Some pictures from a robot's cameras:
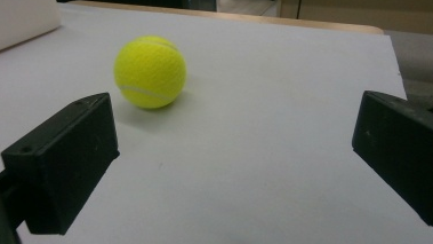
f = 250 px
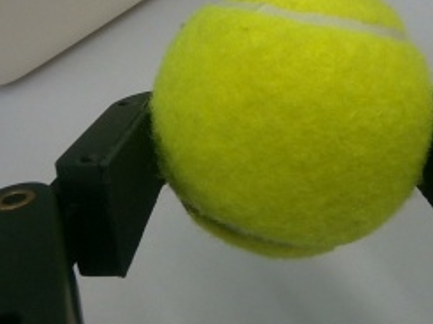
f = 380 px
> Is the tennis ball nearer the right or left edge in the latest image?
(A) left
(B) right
(B)
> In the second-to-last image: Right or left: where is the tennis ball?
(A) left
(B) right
(A)
